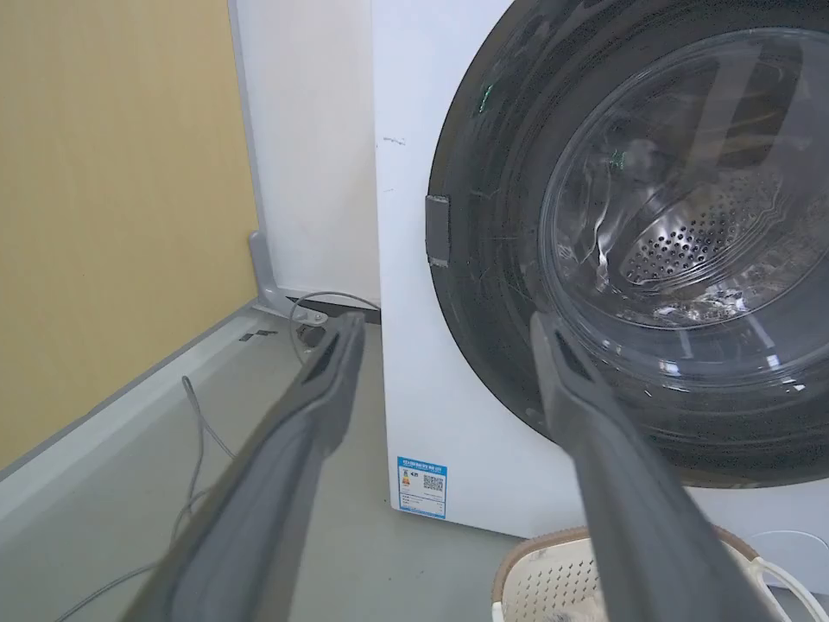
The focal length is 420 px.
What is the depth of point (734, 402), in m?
0.396
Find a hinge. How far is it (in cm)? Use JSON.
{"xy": [438, 228], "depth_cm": 35.9}
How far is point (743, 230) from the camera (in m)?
0.389
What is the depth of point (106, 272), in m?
0.697
